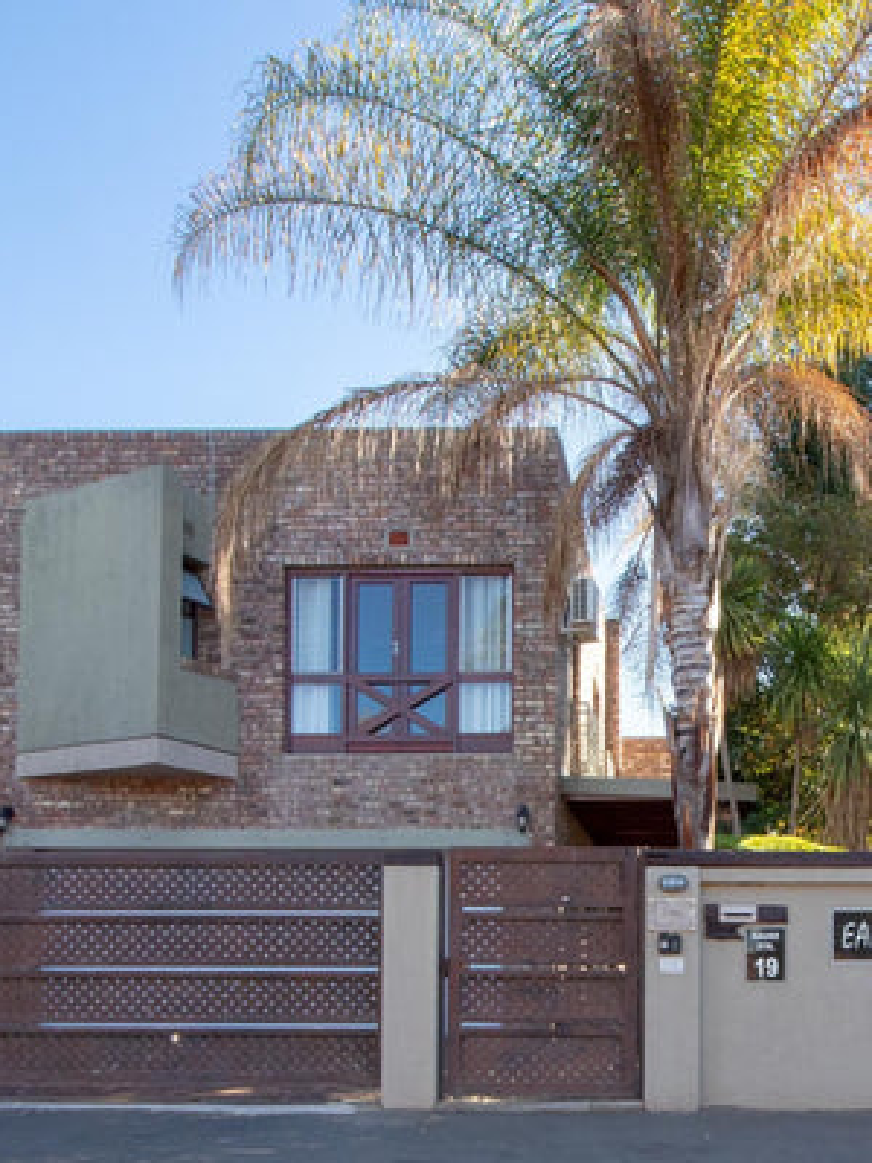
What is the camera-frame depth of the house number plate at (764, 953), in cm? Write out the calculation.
Opposite edges: (764, 926), (764, 982)
True size parallel to the image plane ~ 33.3 cm
Size in the image = 982 - 926 = 56 px
Focal length ~ 1920 px
Distance from the camera = focal length * true size / size in the image = 1920 * 33.3 / 56 = 1141.7 cm
